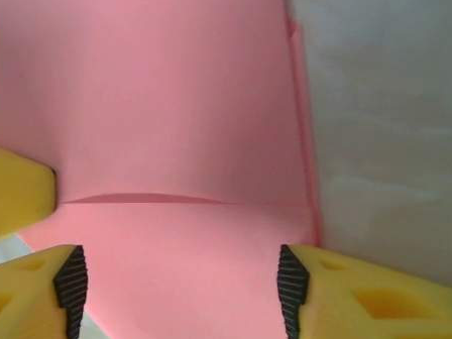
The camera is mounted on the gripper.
> Find the gripper displacement, left-right and up-down in the camera view, that aligns it with the paper near (151, 70). [millimetres]
left 10 and up 28
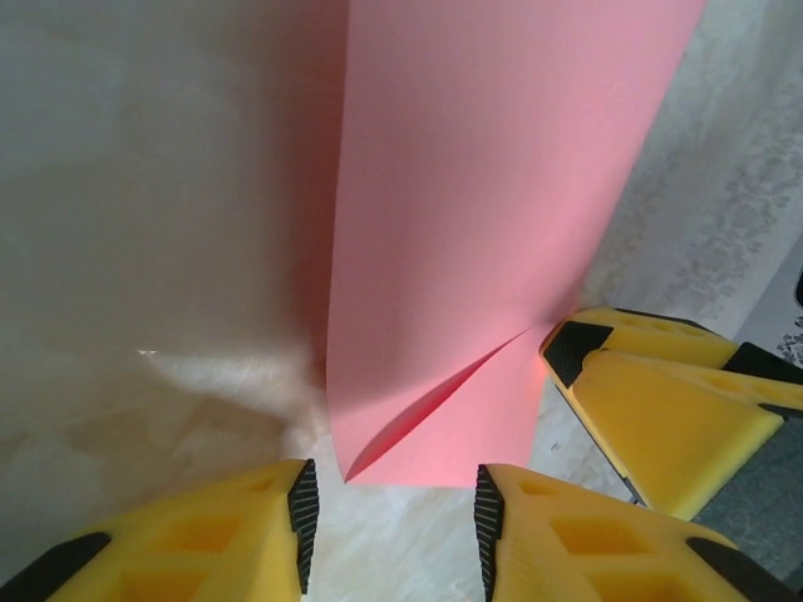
> Find the gripper displacement, left-right and up-down in the camera view, that aligns it with the paper near (488, 226). [millimetres]
right 19 and up 41
